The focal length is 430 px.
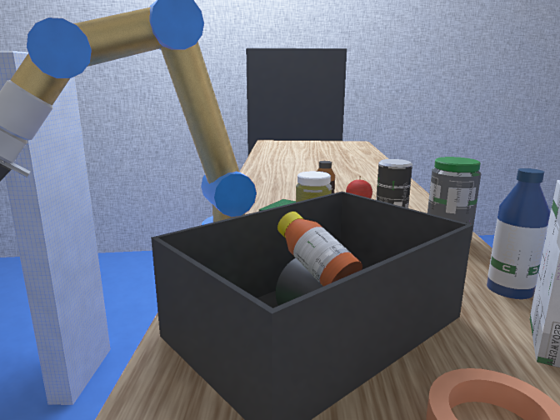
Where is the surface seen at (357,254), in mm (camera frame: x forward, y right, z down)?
(631, 115, 66)

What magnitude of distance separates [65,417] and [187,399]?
4.960 ft

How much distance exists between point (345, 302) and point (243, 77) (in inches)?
105.57

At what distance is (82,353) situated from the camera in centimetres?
171.0

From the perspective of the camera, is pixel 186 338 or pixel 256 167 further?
pixel 256 167

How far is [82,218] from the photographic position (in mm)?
1703

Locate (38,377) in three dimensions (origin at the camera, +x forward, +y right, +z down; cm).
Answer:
(180.2, -101.1, 70.1)

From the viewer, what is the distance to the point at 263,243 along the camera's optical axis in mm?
551

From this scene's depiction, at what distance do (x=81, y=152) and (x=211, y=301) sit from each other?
1524 mm

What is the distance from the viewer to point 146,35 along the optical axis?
605mm

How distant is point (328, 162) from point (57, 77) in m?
0.568

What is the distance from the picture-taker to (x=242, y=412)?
0.369m

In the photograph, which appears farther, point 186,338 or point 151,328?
point 151,328

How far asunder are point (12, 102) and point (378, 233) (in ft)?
1.689

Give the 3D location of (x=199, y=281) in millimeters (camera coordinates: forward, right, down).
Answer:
(384, -72, 64)

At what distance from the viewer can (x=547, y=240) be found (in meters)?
0.475

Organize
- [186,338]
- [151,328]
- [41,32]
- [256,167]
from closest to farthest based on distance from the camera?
[186,338], [151,328], [41,32], [256,167]

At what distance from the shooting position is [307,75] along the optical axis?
7.772 feet

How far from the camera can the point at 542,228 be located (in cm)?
54.2

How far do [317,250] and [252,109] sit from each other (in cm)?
209.4

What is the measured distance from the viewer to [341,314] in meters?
0.362

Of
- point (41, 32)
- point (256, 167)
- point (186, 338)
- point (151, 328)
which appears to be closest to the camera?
point (186, 338)
